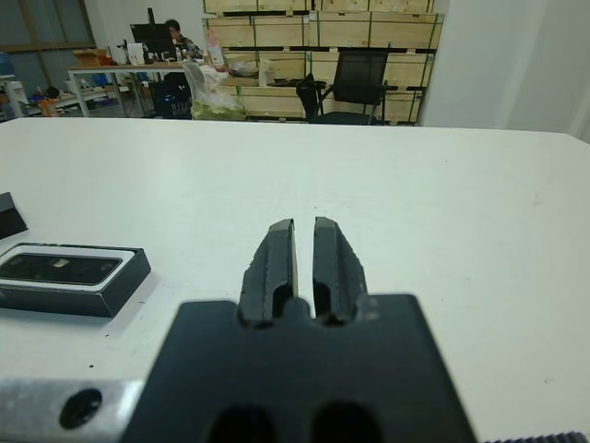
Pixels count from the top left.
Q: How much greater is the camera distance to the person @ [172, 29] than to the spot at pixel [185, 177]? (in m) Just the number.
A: 3.29
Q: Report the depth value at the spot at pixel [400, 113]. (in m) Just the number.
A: 2.78
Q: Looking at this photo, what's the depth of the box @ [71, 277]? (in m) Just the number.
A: 0.18
